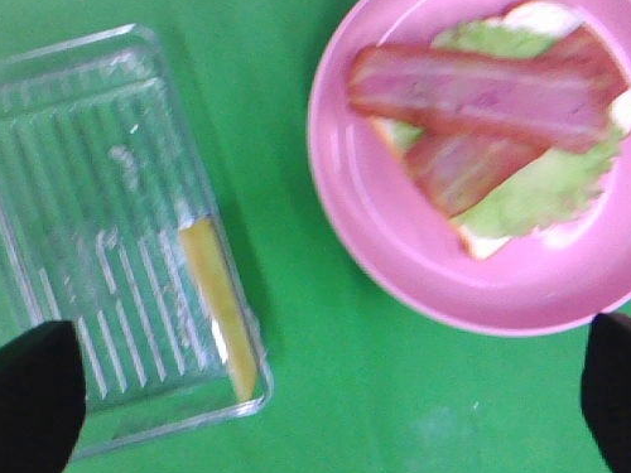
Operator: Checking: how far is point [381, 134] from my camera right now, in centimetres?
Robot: Roughly 32.7 cm from the viewpoint.
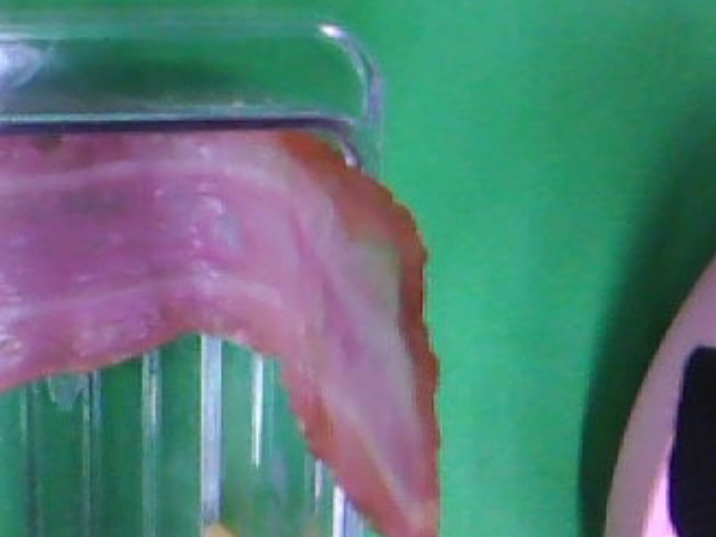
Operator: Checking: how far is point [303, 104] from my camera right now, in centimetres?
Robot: Roughly 19.2 cm from the viewpoint.
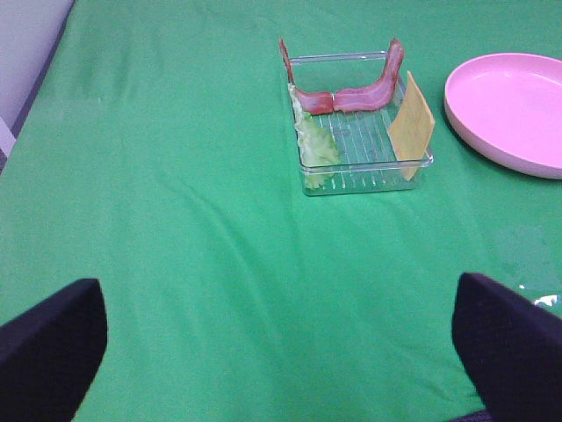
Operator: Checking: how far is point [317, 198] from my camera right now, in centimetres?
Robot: Roughly 46.2 cm from the viewpoint.
